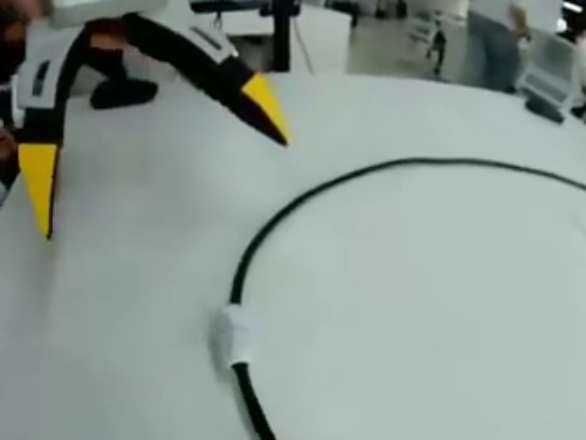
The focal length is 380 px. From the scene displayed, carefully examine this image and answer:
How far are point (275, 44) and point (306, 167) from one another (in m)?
0.533

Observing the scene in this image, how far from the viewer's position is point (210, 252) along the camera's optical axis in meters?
0.248

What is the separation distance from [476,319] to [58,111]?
0.275 m

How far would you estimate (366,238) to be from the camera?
27.7cm

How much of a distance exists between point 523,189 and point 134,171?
0.419 m

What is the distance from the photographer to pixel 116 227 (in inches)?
10.32

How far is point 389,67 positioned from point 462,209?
436.2 cm

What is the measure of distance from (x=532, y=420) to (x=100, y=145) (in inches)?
17.82

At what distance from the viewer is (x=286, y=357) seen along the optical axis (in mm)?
187

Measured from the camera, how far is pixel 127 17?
21.0 centimetres

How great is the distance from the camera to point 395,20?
5197 millimetres

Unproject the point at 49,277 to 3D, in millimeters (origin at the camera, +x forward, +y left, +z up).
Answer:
(213, 159, -35)

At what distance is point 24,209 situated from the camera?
276 millimetres

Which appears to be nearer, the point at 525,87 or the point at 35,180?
the point at 35,180

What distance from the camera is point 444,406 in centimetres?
17.1

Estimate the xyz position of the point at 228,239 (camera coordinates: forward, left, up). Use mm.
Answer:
(261, 44, -14)

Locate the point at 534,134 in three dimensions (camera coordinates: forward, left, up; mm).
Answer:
(577, -437, 163)

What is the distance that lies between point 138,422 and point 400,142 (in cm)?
39.6

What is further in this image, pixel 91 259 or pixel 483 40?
pixel 483 40

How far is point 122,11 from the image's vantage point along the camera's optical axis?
19.4 centimetres

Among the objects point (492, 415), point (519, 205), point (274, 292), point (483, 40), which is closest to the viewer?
point (492, 415)

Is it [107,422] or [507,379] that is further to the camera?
[507,379]

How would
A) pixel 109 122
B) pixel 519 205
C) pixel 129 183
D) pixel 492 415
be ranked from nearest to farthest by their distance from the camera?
pixel 492 415, pixel 129 183, pixel 519 205, pixel 109 122
